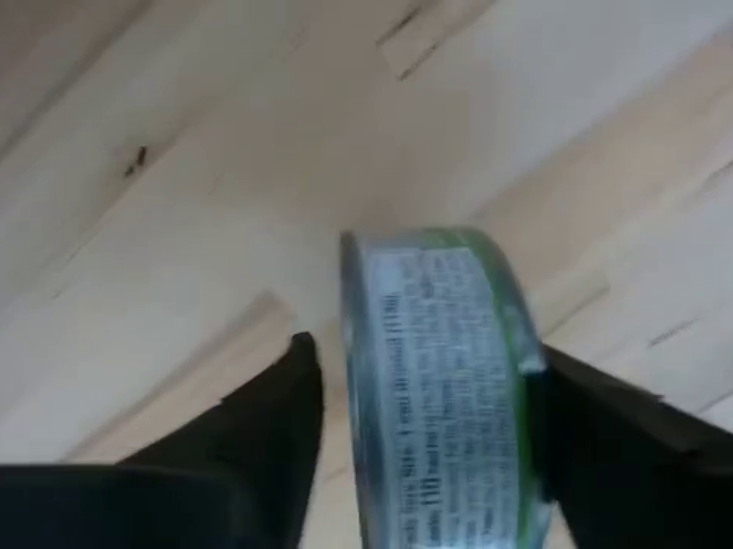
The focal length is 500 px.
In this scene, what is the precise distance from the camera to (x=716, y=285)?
16.8 cm

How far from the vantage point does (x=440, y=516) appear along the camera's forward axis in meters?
0.083

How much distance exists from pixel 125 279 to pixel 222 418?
0.323 feet

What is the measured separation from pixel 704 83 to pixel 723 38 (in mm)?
11

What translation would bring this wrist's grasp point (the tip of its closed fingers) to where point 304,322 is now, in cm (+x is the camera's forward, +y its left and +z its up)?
(5.4, 3.3, 0.3)

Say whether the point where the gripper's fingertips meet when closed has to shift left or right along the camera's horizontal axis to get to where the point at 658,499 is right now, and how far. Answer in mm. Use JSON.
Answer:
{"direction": "right", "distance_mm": 23}

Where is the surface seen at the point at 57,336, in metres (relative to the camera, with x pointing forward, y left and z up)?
(0.159, 0.099, -0.020)

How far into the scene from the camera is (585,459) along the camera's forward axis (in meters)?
0.078

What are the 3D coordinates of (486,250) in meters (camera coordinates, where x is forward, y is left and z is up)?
(0.101, -0.024, 0.005)

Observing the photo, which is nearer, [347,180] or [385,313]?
[385,313]

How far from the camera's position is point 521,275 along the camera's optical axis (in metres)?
0.161

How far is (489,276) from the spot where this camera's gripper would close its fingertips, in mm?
26

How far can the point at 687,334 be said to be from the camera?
0.176m

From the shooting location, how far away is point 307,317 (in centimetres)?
16.2

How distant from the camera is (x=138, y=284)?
153mm

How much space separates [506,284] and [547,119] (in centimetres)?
6.8

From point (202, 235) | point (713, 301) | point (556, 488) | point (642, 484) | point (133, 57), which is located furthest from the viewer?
point (713, 301)

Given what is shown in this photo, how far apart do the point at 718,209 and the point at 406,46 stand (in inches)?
4.43

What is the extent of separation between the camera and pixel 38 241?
145mm

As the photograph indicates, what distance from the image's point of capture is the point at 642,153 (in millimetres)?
145

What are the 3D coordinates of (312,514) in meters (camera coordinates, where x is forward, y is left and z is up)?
(0.204, 0.022, -0.099)

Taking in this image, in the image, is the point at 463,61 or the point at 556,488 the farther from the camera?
the point at 463,61

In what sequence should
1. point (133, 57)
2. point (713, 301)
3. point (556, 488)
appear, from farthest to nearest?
point (713, 301) > point (133, 57) > point (556, 488)

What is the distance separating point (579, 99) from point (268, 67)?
3.38 inches

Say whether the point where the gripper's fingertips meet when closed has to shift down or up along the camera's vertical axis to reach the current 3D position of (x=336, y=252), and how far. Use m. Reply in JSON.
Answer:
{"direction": "up", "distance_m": 0.026}

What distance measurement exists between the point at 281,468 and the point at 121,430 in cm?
12.6

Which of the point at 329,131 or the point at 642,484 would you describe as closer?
the point at 642,484
